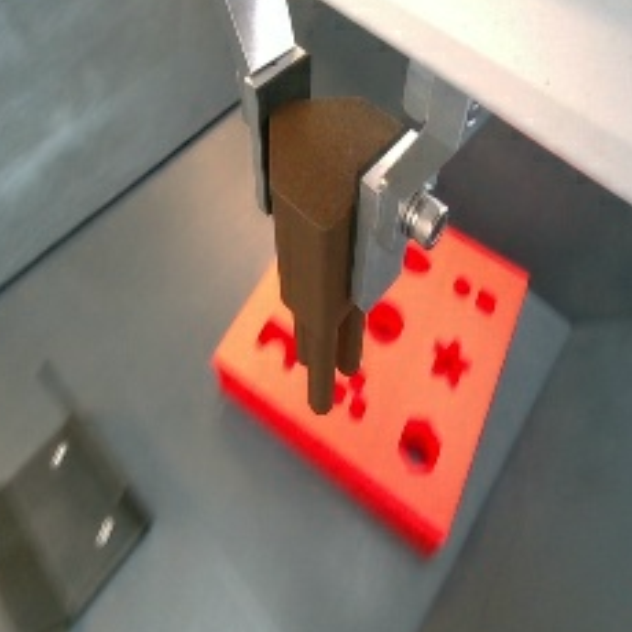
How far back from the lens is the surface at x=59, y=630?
33.9 centimeters

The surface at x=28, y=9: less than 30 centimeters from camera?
no

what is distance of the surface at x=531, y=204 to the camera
45.0 centimeters

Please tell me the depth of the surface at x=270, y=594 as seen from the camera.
35.7 centimeters

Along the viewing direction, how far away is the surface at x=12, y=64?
47.2 centimeters

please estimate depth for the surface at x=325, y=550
37.3 centimeters

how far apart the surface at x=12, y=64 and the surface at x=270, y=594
50.9 centimeters

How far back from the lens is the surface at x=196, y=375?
44.0 centimeters

